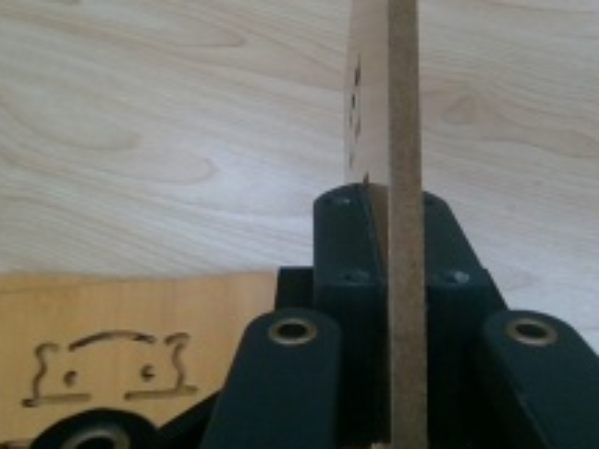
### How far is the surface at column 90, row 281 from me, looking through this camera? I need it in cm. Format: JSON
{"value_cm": 24.7}

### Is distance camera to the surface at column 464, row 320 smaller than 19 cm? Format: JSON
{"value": true}

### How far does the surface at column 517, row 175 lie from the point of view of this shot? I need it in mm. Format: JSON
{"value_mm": 226}

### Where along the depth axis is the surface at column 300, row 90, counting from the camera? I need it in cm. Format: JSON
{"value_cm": 26.1}

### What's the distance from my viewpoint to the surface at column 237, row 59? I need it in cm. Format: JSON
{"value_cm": 27.4}

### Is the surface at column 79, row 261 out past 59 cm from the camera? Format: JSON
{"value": false}

